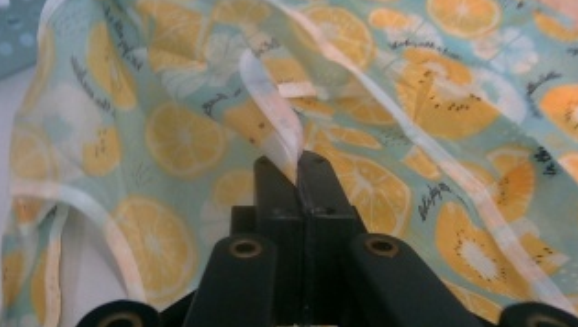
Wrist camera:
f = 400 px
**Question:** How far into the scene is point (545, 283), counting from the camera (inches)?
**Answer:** About 8.3 in.

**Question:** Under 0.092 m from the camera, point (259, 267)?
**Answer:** yes

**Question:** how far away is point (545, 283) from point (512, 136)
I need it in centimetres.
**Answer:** About 8.2 cm, straight-line.

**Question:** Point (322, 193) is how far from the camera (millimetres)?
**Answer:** Its depth is about 89 mm.

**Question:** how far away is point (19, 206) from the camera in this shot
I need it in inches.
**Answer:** Roughly 8.1 in from the viewpoint.

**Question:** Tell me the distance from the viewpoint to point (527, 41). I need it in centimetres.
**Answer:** 28.8 cm, roughly.

